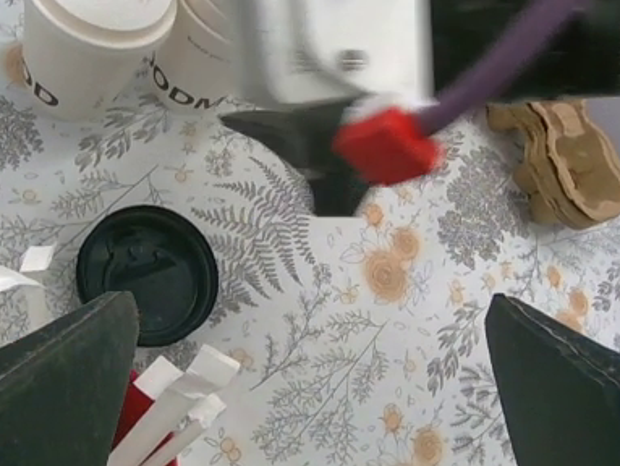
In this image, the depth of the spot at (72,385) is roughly 0.112 m.
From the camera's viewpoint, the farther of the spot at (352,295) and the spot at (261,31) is the spot at (352,295).
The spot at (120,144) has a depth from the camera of 0.463 m.
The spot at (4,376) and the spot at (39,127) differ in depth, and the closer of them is the spot at (4,376).
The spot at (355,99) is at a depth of 0.155 m.
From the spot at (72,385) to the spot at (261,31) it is 0.087 m.
